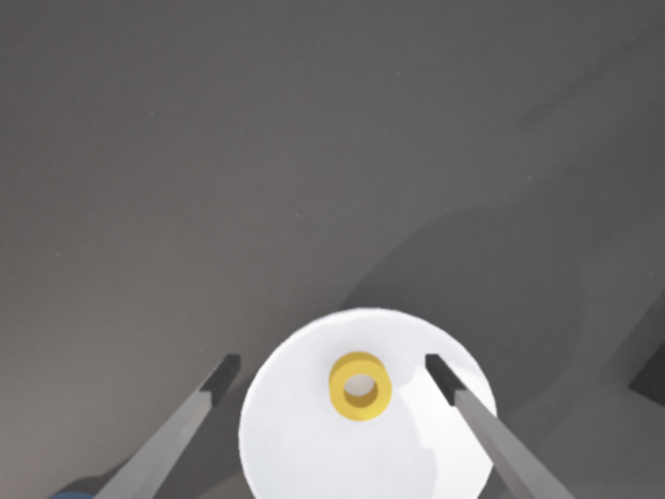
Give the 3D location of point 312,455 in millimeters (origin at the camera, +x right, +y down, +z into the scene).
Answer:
(-19, 193, 263)

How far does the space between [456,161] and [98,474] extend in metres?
0.463

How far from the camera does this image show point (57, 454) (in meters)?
0.274

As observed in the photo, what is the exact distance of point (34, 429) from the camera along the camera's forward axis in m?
0.272

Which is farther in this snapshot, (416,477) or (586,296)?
(586,296)

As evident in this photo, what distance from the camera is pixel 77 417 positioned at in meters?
0.272

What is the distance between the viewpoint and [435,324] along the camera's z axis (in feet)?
0.905

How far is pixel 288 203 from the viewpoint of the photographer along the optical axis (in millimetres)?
263

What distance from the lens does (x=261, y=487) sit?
0.219 m

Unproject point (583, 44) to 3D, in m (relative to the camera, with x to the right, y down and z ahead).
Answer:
(0.233, -0.190, 0.260)

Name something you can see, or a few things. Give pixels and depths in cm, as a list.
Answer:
- bowl (378, 450): 27.3 cm

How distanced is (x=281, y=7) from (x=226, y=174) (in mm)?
156

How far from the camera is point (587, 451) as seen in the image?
1047 mm

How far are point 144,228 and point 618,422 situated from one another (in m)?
1.607

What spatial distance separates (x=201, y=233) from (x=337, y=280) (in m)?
0.134

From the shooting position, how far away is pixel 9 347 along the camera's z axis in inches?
10.45
